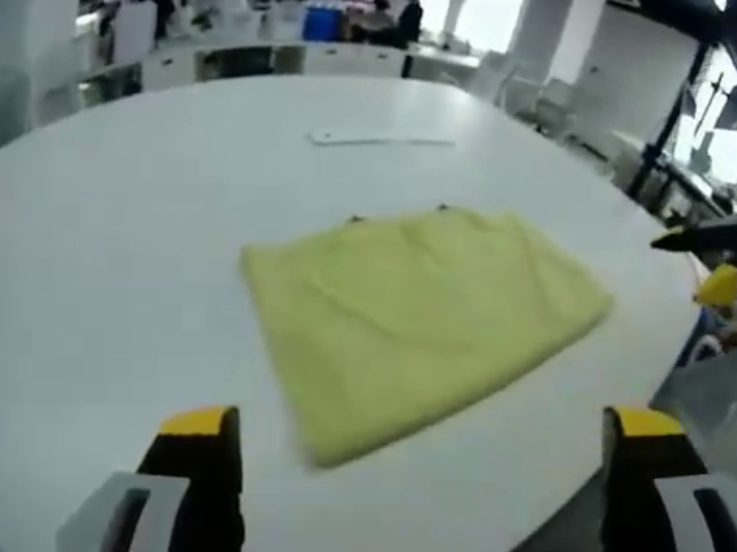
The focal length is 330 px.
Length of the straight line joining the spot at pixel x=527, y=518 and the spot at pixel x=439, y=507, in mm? 66
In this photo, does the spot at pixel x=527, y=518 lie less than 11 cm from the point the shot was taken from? No.
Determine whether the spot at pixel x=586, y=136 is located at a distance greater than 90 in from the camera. Yes.
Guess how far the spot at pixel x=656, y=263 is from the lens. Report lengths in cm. 43.4
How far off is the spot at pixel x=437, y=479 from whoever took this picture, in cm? 18.5
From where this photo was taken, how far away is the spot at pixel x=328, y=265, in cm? 30.2
